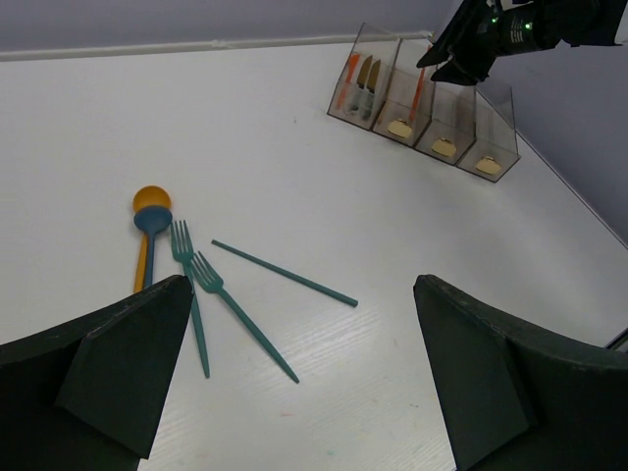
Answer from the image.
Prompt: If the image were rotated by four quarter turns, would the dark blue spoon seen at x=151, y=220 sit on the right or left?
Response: Left.

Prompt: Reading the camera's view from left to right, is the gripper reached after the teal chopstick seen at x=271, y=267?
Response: Yes.

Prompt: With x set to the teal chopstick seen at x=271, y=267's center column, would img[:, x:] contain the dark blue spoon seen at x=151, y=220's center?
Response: No.

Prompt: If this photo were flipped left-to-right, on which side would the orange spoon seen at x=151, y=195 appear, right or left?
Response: Right.

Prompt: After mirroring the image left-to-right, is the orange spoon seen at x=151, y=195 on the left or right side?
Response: Right.

